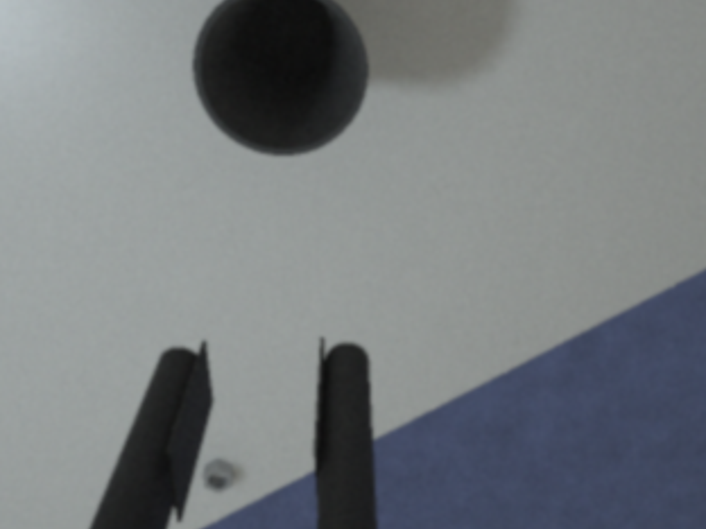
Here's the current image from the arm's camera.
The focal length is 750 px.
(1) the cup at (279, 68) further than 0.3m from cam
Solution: yes
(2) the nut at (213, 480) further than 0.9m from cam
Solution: no
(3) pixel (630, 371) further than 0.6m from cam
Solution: yes
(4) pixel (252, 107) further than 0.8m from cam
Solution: no
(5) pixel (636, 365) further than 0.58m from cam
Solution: yes
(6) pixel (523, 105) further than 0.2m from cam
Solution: yes
